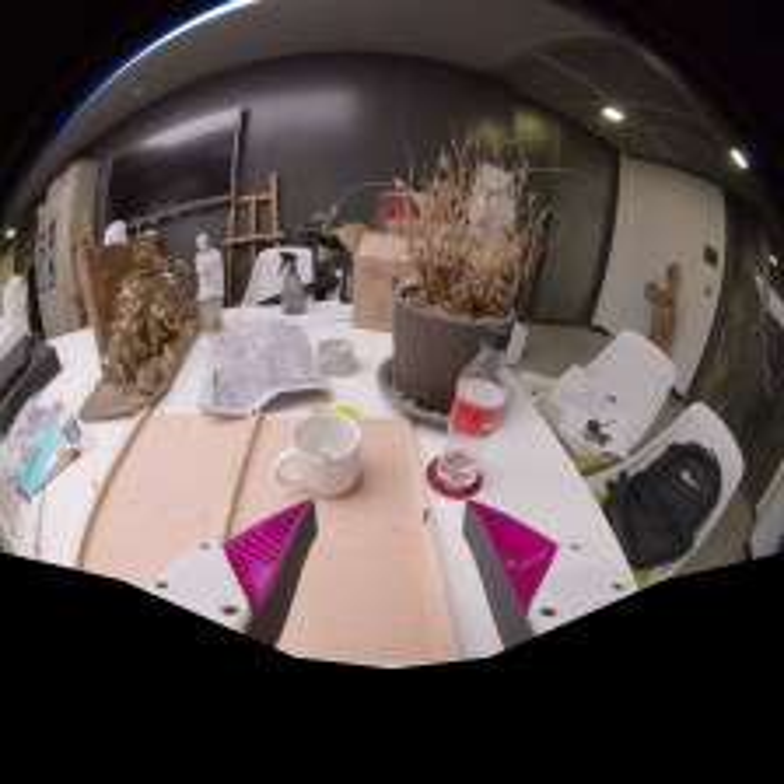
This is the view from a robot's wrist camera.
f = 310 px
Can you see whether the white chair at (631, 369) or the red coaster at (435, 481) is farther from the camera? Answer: the white chair
